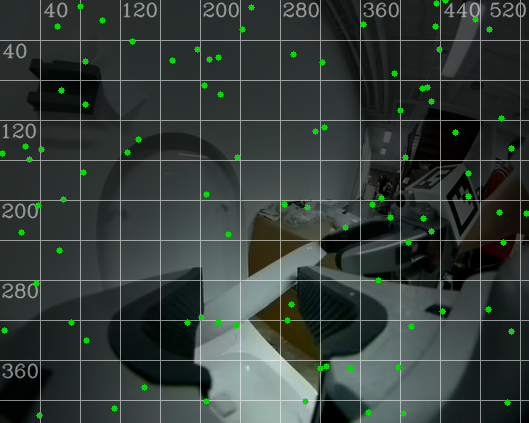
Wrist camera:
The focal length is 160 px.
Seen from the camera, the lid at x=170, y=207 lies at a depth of 33 centimetres.
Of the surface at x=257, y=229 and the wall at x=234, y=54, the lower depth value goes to the wall at x=234, y=54.
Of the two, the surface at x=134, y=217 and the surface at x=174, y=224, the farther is the surface at x=174, y=224.
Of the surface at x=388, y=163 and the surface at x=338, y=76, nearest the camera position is the surface at x=338, y=76.
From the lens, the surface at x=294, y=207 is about 98 centimetres away.
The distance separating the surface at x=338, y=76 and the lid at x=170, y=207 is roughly 206 centimetres.
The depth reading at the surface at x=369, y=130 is 394 centimetres.
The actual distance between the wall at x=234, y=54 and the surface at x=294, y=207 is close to 86 centimetres.
